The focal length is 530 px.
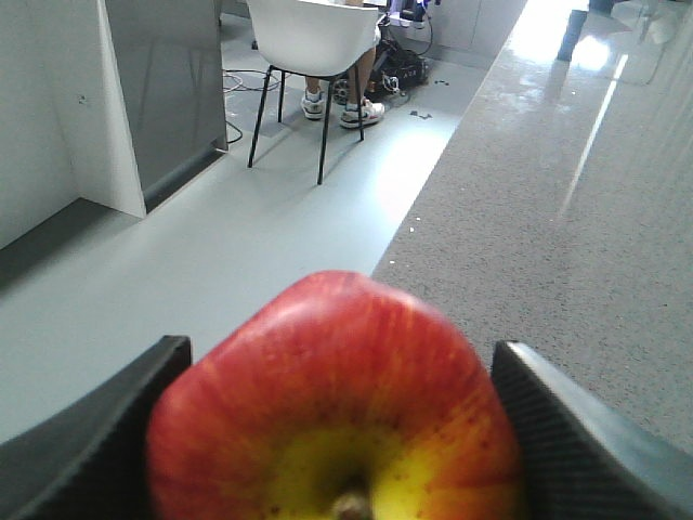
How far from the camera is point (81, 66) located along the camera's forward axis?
182.9cm

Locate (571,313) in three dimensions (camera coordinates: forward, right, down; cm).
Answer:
(70.3, 29.7, 9.3)

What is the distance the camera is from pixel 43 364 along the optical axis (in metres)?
1.59

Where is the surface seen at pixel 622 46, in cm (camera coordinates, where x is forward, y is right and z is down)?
(162.9, 84.0, -59.5)

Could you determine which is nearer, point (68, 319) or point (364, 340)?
point (364, 340)

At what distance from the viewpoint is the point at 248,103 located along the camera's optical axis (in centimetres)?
309.4

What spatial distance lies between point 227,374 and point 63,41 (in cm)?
205.7

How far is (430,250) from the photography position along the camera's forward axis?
2.580 feet

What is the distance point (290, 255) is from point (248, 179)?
56.6 centimetres

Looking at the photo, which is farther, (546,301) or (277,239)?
(277,239)

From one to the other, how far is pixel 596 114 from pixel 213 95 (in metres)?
1.68

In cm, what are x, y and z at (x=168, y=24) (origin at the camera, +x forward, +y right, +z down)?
(196.4, -64.1, -79.6)

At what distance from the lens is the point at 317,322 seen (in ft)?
0.31

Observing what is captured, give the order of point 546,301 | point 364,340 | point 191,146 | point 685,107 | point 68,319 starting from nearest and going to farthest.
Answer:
1. point 364,340
2. point 546,301
3. point 685,107
4. point 68,319
5. point 191,146

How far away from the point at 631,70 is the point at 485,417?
64.55 inches

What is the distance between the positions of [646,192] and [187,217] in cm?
170.1

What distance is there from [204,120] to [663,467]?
246.3cm

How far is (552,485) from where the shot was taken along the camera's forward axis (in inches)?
3.38

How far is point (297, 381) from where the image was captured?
9.0 cm

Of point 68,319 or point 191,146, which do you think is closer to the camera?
point 68,319

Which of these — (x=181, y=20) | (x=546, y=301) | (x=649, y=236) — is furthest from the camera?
(x=181, y=20)

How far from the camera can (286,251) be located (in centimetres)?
206.6

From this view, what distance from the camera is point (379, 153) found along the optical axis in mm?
2730
